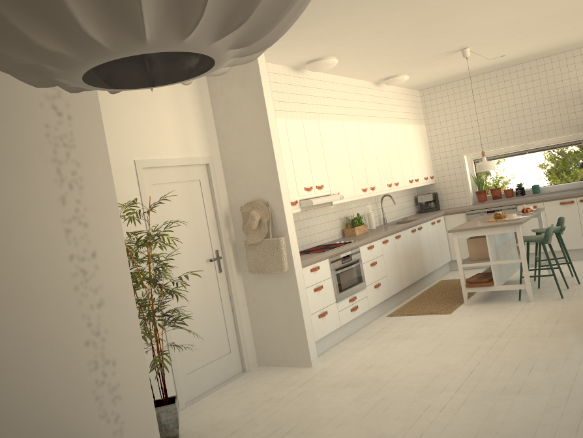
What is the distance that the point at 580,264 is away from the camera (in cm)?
776

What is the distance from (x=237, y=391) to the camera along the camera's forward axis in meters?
4.88

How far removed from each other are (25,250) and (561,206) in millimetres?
7683

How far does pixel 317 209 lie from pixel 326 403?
2.98 m

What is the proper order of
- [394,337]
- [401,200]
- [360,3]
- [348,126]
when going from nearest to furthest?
[360,3], [394,337], [348,126], [401,200]

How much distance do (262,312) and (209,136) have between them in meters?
1.73

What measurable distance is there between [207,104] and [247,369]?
2500 millimetres

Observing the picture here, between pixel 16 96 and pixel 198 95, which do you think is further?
pixel 198 95

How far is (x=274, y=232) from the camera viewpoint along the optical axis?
524 centimetres

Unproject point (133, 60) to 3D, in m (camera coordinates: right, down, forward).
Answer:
(-0.23, -0.23, 0.82)

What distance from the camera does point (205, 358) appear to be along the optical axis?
501cm

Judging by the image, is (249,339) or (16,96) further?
(249,339)

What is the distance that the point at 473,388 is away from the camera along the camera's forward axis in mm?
4041

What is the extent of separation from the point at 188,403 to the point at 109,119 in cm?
236

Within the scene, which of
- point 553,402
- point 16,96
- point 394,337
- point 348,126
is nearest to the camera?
point 16,96

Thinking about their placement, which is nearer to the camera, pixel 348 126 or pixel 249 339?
pixel 249 339

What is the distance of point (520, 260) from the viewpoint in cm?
618

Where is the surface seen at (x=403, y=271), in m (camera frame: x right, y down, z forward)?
(1.42, 0.67, 7.34)

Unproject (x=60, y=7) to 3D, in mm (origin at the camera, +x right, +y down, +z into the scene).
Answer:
(-209, -191, 517)

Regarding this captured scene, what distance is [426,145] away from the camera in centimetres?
936

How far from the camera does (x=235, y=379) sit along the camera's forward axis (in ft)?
17.1

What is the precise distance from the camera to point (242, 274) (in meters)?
5.50

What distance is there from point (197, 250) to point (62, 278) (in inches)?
125
